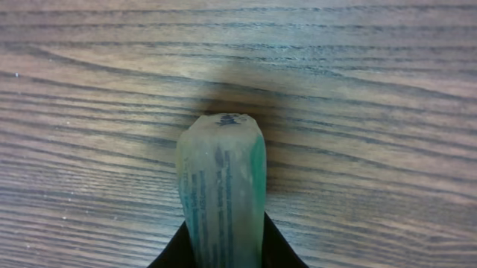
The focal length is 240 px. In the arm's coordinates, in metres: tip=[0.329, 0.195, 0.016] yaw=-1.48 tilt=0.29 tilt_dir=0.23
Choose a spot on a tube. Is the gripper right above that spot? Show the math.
Tube: at (221, 186)
Where the gripper would land: (235, 221)
Gap right in the picture ≈ -0.003 m
Gap up in the picture ≈ 0.023 m
Picture right, in the arm's axes = (cos(yaw), sin(yaw)) = (cos(-1.48), sin(-1.48)) = (0.091, -0.996)
Picture up, in the arm's axes = (-sin(yaw), cos(yaw)) = (0.996, 0.091)
Move = gap right * picture right + gap up * picture up = -0.003 * (0.091, -0.996) + 0.023 * (0.996, 0.091) = (0.023, 0.005) m
Goal = tip + move = (0.329, 0.195) + (0.023, 0.005) = (0.352, 0.200) m
Distance to move = sqrt(0.023^2 + 0.005^2) = 0.024 m
Lined up (within 0.02 m)? 0.024 >= 0.02, so no
